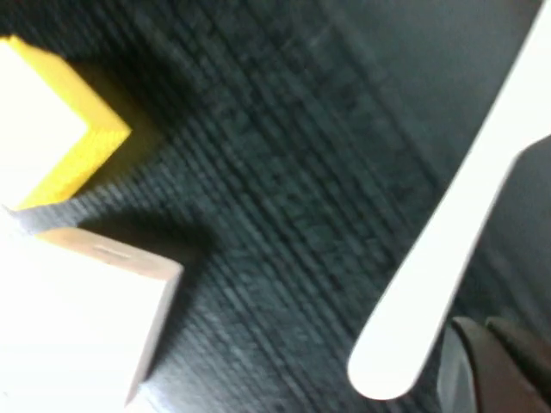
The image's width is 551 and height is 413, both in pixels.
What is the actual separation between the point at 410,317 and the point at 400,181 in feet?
0.157

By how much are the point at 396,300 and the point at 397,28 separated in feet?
0.304

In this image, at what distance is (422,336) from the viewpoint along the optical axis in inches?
7.26

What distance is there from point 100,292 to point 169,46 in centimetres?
8.7

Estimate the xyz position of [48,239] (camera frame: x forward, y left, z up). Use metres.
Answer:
(0.170, 0.073, -0.007)

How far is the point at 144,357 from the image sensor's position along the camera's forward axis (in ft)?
0.584

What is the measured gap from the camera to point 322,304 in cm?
18.7

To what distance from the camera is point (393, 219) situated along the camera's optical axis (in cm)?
18.3

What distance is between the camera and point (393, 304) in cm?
18.5

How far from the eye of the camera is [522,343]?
102mm

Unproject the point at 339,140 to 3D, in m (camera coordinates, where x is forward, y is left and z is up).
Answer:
(0.181, -0.023, 0.027)

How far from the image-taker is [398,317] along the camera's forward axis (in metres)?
0.185

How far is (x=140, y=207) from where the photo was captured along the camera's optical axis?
0.188 metres

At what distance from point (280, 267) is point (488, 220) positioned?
74mm

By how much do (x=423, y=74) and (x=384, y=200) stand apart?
44mm

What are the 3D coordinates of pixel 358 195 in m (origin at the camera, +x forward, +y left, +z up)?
(0.182, -0.029, 0.008)

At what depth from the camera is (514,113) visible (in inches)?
6.92

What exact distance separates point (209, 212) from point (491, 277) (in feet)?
0.332
